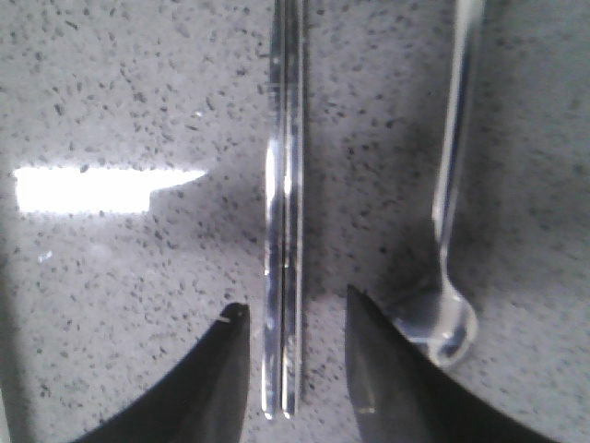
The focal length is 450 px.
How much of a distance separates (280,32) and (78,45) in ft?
0.194

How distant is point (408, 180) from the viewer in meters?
0.147

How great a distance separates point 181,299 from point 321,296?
0.048 metres

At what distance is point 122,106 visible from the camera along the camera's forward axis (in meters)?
0.139

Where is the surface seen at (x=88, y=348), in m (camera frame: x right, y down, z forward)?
(-0.071, 0.048, 0.161)

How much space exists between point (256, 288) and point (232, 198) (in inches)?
1.29

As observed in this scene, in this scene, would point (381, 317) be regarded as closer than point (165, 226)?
Yes

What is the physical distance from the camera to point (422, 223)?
151mm

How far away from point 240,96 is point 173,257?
5.7cm

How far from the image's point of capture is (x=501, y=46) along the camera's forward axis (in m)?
0.137

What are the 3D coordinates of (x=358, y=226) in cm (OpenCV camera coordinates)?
(2.2, 0.5, 15.1)

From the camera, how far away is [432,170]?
0.146m

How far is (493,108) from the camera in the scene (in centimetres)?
14.2

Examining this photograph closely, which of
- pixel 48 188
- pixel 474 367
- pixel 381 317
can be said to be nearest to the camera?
pixel 381 317

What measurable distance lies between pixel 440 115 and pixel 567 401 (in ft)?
0.395

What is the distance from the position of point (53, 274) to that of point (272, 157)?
8.4 centimetres

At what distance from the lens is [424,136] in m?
0.143

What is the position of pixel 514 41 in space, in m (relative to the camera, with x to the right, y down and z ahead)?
(0.067, -0.050, 0.137)

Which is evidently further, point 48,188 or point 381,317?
point 48,188

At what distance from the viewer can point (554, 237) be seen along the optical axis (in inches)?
6.06

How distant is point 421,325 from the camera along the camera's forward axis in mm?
160

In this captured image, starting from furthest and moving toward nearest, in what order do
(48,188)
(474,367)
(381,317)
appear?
(474,367), (48,188), (381,317)
